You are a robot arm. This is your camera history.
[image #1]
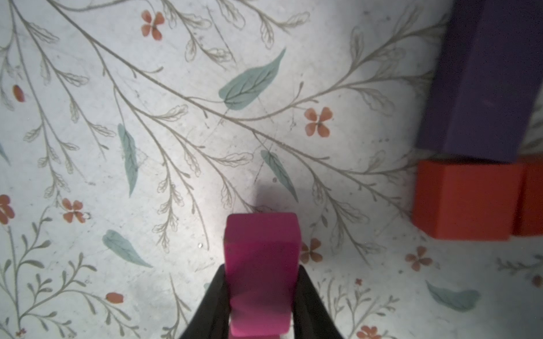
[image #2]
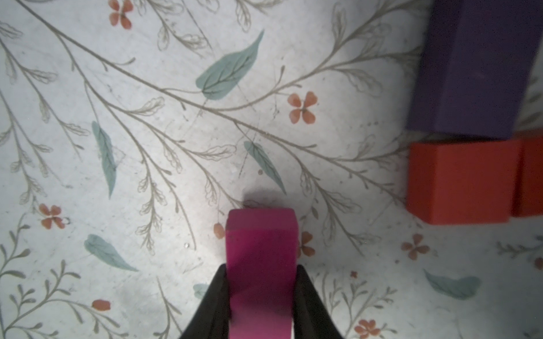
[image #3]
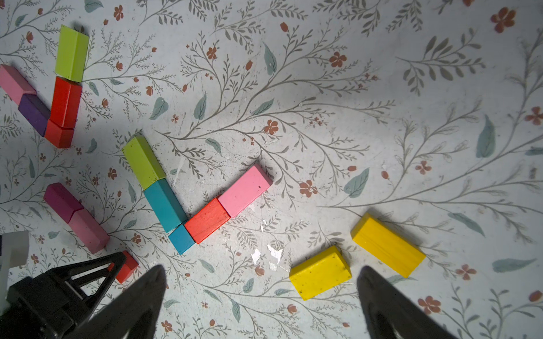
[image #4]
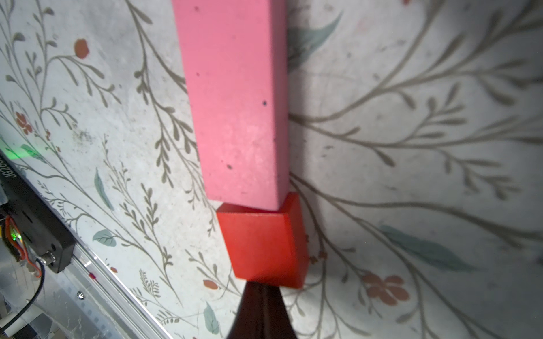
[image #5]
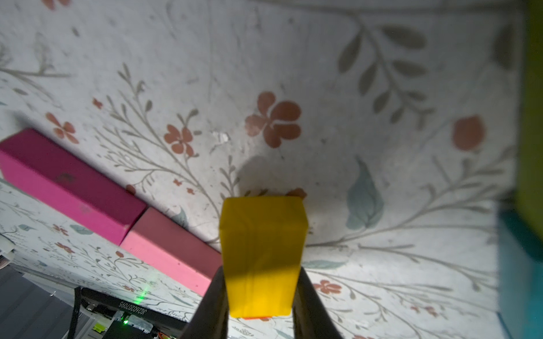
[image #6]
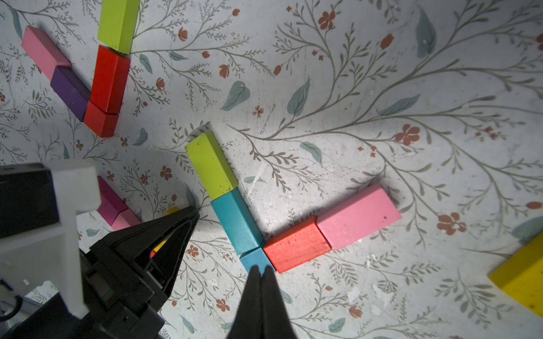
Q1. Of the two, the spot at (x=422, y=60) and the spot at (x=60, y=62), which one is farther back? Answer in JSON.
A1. {"value": "spot at (x=60, y=62)"}

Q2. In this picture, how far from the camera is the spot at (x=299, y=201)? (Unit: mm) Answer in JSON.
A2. {"value_mm": 191}

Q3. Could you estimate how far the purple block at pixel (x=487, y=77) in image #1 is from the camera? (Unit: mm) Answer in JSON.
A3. {"value_mm": 71}

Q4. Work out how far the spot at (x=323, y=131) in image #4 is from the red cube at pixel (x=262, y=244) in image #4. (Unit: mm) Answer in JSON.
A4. {"value_mm": 42}

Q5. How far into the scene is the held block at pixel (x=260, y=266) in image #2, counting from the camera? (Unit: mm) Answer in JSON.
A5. {"value_mm": 79}

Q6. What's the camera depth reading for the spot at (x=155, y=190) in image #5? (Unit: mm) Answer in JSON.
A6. {"value_mm": 91}

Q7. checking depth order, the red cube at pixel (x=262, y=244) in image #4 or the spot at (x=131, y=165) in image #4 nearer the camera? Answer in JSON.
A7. {"value": "red cube at pixel (x=262, y=244) in image #4"}

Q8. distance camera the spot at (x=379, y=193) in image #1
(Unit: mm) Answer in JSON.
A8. {"value_mm": 95}

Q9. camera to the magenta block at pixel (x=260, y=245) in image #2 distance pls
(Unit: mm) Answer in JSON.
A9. {"value_mm": 77}

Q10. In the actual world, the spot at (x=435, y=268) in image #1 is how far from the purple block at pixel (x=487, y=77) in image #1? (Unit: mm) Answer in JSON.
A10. {"value_mm": 83}

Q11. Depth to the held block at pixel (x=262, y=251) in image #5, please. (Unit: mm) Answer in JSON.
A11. {"value_mm": 68}

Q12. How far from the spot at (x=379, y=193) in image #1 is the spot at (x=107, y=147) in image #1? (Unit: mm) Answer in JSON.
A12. {"value_mm": 136}

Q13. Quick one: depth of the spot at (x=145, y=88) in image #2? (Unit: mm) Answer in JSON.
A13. {"value_mm": 83}

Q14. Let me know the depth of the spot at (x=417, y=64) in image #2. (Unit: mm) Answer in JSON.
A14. {"value_mm": 78}

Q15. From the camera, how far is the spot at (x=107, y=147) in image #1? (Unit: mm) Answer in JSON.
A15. {"value_mm": 95}

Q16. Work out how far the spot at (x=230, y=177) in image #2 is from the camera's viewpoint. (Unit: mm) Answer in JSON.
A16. {"value_mm": 90}

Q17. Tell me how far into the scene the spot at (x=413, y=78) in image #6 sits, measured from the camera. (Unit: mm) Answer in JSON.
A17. {"value_mm": 150}

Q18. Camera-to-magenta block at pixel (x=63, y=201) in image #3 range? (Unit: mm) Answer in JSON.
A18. {"value_mm": 283}

